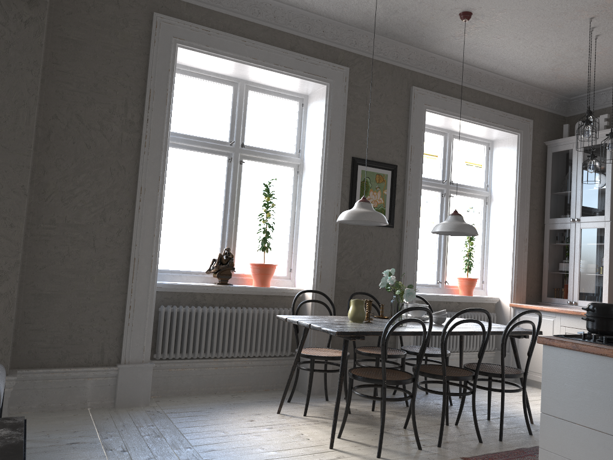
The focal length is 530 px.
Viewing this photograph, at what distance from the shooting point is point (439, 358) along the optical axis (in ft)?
18.5

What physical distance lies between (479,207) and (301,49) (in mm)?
7392

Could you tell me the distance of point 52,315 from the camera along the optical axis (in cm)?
370

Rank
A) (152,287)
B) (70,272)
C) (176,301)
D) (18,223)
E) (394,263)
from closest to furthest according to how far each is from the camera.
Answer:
(18,223) → (70,272) → (152,287) → (176,301) → (394,263)

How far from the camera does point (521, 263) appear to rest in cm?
600

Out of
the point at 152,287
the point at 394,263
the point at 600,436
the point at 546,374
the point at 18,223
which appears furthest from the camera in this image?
the point at 394,263

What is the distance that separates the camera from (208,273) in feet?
14.9

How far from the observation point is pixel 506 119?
234 inches

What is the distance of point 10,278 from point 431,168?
8.38m

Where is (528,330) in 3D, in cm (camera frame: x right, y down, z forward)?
(158, 79, 420)

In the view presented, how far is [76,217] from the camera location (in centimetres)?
379

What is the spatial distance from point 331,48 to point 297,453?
3.45 m

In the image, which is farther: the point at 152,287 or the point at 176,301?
the point at 176,301

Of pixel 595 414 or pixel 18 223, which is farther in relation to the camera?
pixel 18 223

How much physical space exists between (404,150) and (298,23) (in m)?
1.56

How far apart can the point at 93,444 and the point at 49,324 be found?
1015 mm

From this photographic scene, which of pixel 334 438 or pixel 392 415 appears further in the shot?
pixel 392 415

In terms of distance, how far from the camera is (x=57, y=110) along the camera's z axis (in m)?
3.75

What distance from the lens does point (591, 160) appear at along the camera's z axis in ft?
15.0

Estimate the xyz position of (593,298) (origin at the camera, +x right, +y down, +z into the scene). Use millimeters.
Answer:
(2767, 718, 5554)

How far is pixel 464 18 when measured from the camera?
14.5 ft

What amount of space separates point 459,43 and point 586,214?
2.33 m

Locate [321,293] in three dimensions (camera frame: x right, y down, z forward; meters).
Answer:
(-0.07, 0.54, 4.55)
